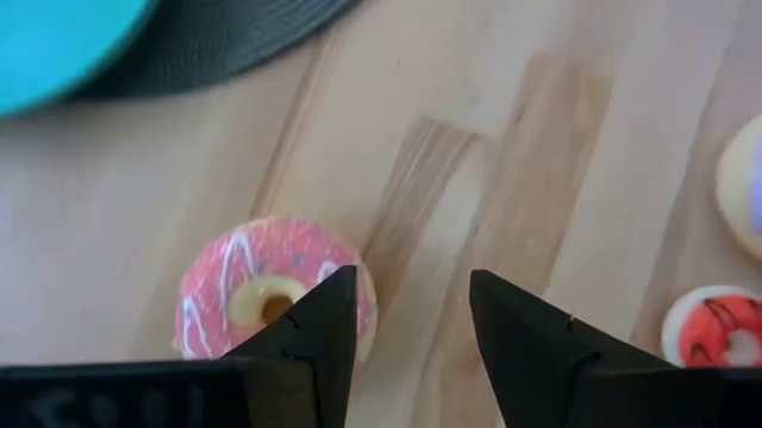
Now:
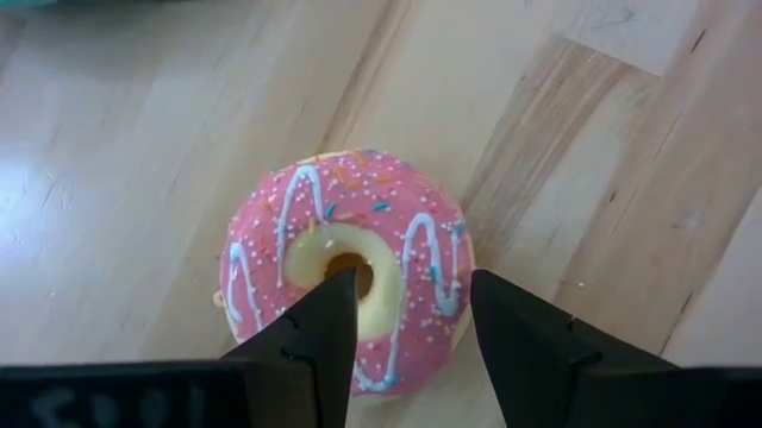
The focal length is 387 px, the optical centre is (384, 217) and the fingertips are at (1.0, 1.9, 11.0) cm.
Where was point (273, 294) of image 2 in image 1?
[220, 335]
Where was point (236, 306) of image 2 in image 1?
[191, 347]
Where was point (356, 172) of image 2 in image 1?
[277, 236]
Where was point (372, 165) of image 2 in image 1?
[288, 229]
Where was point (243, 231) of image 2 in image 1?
[192, 289]
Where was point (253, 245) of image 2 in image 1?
[201, 299]
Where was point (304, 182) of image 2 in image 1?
[237, 247]
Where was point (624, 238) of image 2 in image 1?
[487, 260]
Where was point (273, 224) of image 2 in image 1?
[216, 281]
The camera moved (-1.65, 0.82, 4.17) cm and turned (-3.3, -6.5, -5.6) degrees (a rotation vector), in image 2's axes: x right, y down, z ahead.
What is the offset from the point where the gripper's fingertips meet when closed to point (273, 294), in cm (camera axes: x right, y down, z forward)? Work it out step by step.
Match in image 1: (220, 335)
Lens distortion: small, but the point shifts too little to triangulate reliably
Estimated depth ≈ 11.1 cm
Right of the camera = (x - centre x) × depth / focal length = (273 - 384) × 11.1 / 387 = -3.2 cm
Down from the camera = (y - centre y) × depth / focal length = (294 - 217) × 11.1 / 387 = 2.2 cm
Offset = (right, down, depth) - fingertips = (-3.2, 2.2, 11.1) - (1.0, 1.9, 11.0) = (-4.2, 0.3, 0.1) cm
Between the fingers? maybe
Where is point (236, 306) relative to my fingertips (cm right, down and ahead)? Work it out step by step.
Match in image 1: (191, 347)
Lens distortion: small
Corrected for the turn = (191, 347) rotated by (3.3, 6.5, 5.6) degrees = (236, 301)
Disparity in y = 301 - 306 = -5 px, too small to triangulate
Estimated depth ≈ 11.4 cm
Right of the camera = (x - centre x) × depth / focal length = (236 - 384) × 11.4 / 387 = -4.4 cm
Down from the camera = (y - centre y) × depth / focal length = (306 - 217) × 11.4 / 387 = 2.6 cm
Offset = (right, down, depth) - fingertips = (-4.4, 2.6, 11.4) - (1.0, 1.9, 11.0) = (-5.4, 0.7, 0.4) cm
Between the fingers? no
